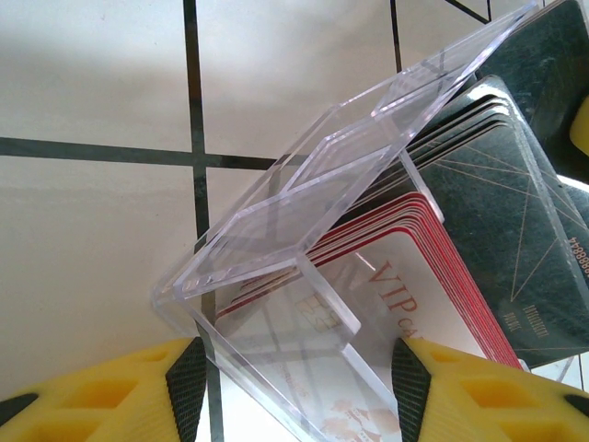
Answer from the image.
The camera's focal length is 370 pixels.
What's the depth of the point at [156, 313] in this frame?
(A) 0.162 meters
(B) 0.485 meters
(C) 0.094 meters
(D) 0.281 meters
C
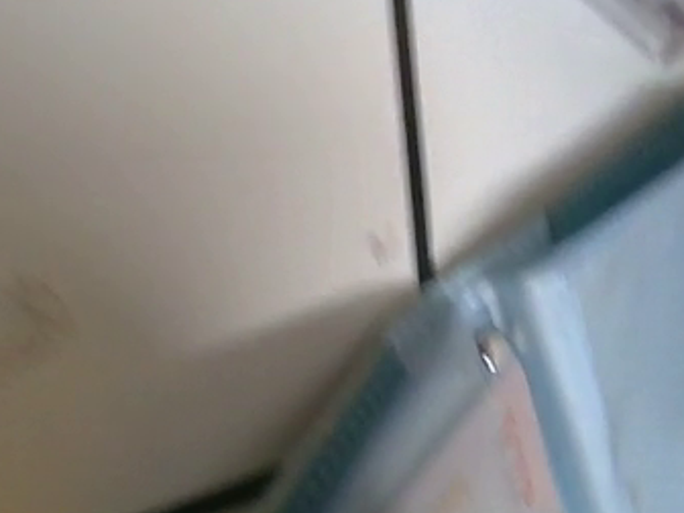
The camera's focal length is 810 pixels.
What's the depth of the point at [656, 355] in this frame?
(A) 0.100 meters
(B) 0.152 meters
B
